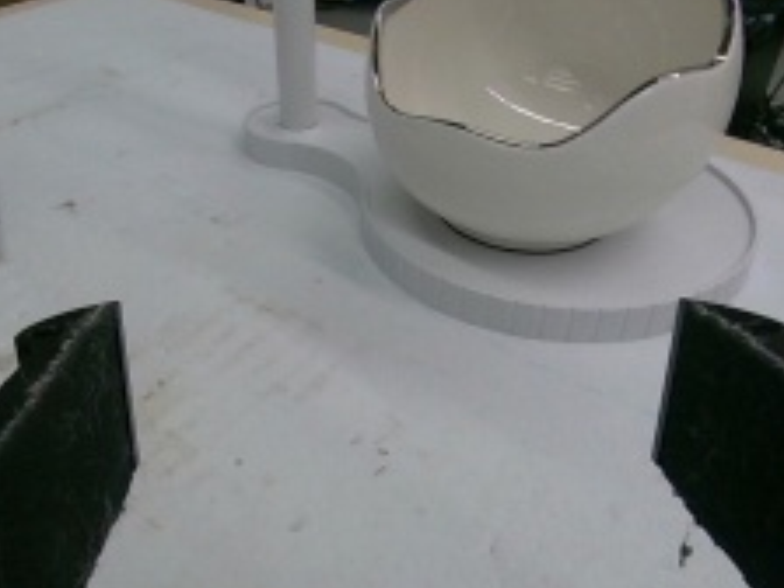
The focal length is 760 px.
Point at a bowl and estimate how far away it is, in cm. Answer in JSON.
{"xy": [554, 75], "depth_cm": 33.1}
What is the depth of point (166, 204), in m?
0.358
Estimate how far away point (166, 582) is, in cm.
20.1
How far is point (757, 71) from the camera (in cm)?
160.5
